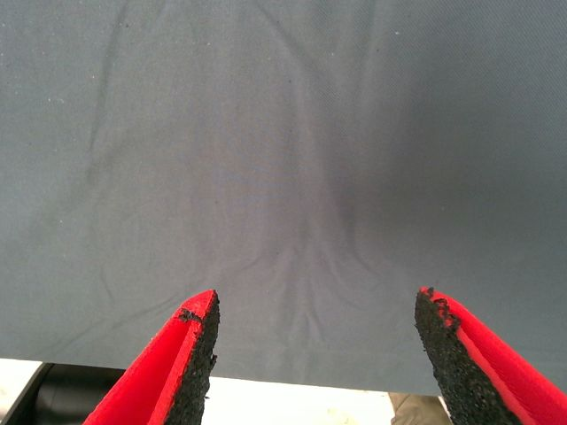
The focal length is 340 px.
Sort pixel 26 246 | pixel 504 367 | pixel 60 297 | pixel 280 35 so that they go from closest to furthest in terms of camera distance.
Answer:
pixel 504 367 → pixel 280 35 → pixel 26 246 → pixel 60 297

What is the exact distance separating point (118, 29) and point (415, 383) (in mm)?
369

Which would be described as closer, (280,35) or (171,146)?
(280,35)

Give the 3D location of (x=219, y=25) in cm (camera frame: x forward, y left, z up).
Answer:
(18.8, 3.9, 10.2)

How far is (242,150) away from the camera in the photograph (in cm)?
22.0

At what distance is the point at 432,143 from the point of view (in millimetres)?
216

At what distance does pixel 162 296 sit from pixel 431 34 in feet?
0.87

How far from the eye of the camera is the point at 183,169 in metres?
0.23

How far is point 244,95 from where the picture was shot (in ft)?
0.67

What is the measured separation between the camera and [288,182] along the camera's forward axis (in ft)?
0.75

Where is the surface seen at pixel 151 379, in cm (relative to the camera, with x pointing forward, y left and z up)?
(6.3, 2.6, -3.2)

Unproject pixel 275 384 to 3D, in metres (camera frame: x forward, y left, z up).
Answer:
(0.327, 0.013, -0.171)

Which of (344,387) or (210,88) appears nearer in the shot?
(210,88)

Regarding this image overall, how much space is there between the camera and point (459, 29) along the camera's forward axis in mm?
187

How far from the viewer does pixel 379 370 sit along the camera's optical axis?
0.31m

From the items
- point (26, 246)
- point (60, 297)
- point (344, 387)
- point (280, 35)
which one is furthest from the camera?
point (344, 387)

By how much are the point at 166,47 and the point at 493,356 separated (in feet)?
0.68

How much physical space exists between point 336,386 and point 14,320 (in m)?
0.29

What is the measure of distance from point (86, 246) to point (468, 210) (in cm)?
28.0

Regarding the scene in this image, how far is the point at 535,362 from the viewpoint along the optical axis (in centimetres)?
30.4

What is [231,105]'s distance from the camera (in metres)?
0.21

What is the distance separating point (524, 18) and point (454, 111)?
0.06 meters

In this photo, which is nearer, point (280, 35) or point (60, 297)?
point (280, 35)
